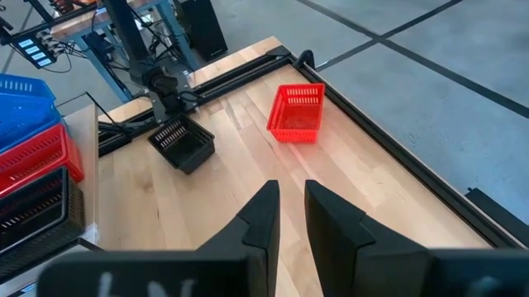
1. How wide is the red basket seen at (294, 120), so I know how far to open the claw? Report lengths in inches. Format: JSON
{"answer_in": 4.8}
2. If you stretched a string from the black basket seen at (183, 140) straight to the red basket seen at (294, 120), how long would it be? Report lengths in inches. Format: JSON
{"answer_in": 11.5}
